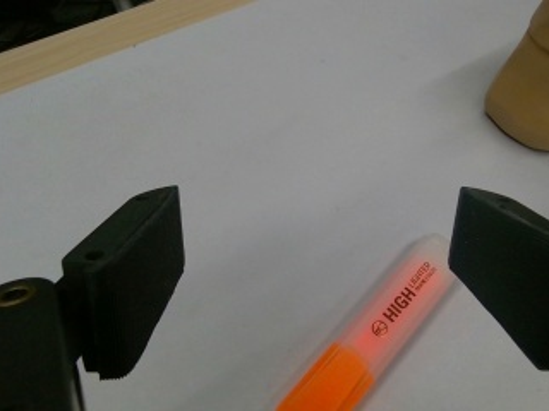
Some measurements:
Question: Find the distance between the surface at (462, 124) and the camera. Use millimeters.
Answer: 251 mm

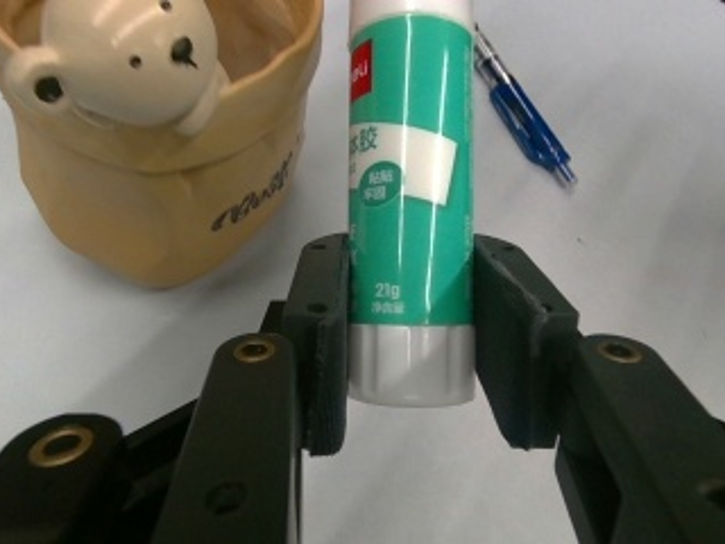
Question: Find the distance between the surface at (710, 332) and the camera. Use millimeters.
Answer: 216 mm

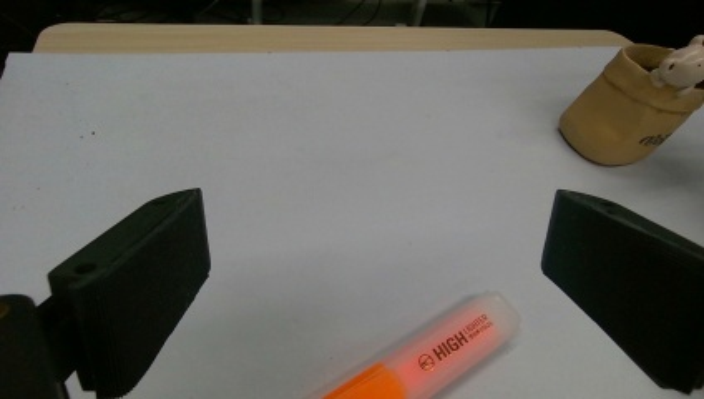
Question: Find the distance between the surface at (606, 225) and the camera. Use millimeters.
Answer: 79 mm

